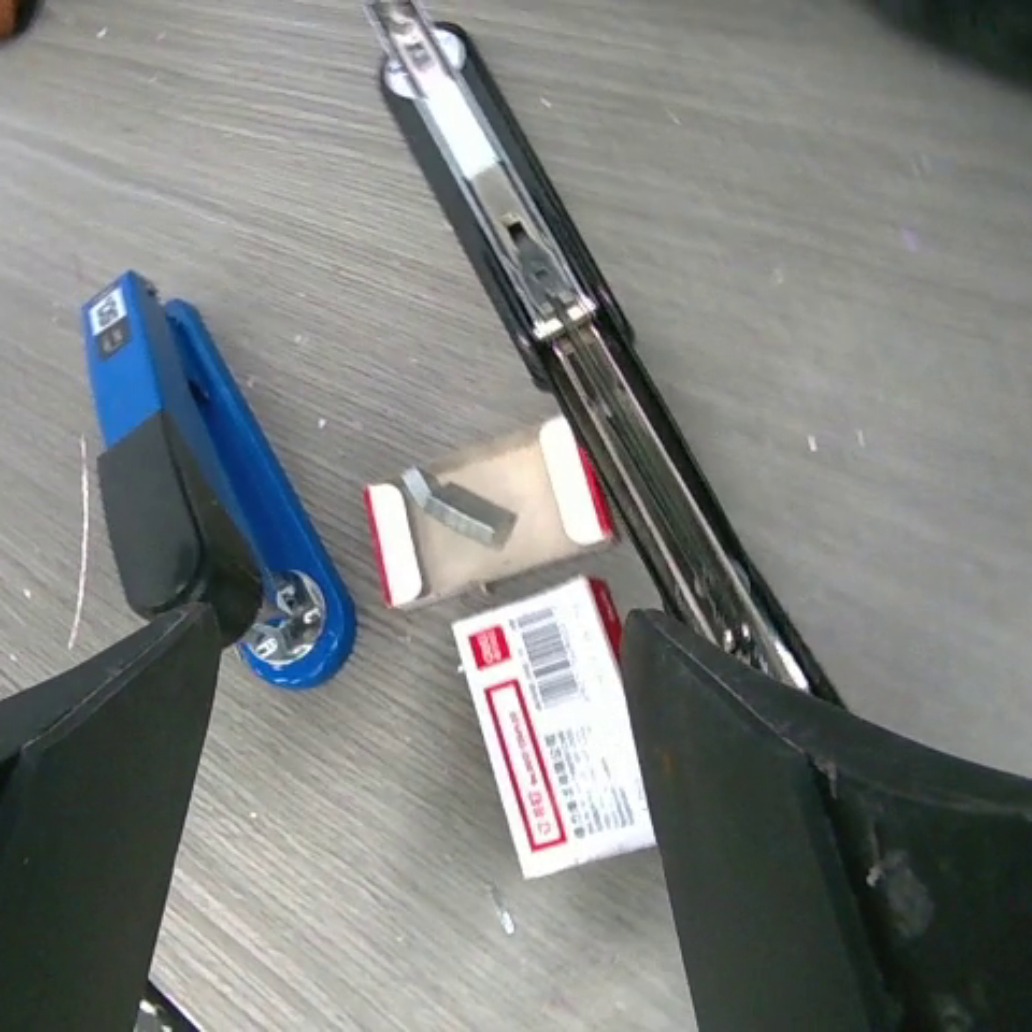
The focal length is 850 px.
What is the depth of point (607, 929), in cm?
20.9
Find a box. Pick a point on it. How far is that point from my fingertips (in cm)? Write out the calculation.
Where the fingertips would meet: pixel (416, 627), depth ≈ 14.9 cm
Box: pixel (538, 656), depth ≈ 22.2 cm
Forward = object depth - fingertip depth = 22.2 - 14.9 = 7.3 cm
Right of the fingertips ≈ 3.1 cm
Down from the fingertips ≈ 1.7 cm
Straight-line distance = √(forward² + right² + down²) = √(7.3² + 3.1² + 1.7²) = 8.1 cm
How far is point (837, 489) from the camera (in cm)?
21.8
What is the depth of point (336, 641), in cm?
25.0
